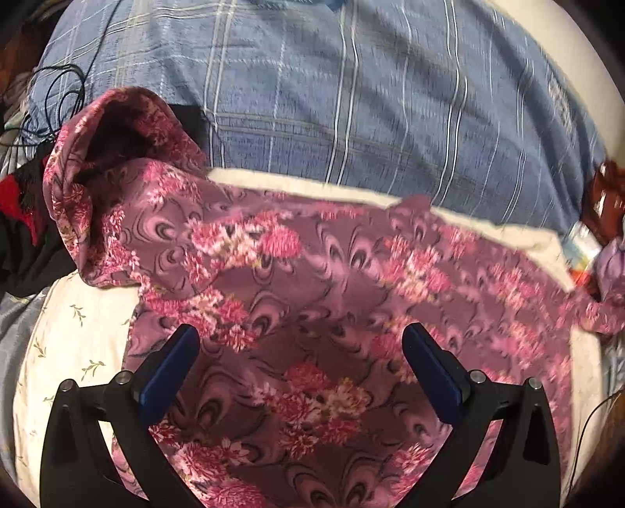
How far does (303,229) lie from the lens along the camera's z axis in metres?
0.175

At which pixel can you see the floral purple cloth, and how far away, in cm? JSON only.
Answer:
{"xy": [313, 281], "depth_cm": 17.2}

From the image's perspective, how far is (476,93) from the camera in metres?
0.200

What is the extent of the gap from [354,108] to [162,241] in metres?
0.234

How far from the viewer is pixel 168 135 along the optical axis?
0.175 metres

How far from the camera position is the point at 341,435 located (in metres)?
0.104

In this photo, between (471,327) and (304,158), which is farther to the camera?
(304,158)

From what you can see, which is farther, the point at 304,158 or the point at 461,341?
the point at 304,158

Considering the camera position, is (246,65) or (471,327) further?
(246,65)

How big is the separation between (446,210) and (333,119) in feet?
0.653

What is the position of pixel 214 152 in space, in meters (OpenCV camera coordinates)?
(-0.100, -0.119, 0.246)

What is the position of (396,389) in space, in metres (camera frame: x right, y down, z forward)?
(0.060, 0.084, 0.127)

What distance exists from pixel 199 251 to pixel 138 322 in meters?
0.062

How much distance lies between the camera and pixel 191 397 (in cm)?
10.4

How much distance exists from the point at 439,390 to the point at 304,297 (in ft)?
0.363

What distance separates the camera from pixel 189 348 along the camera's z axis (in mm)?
92

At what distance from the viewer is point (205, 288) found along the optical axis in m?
0.154

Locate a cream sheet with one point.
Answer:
[78,336]

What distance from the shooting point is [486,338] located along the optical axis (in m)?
0.157
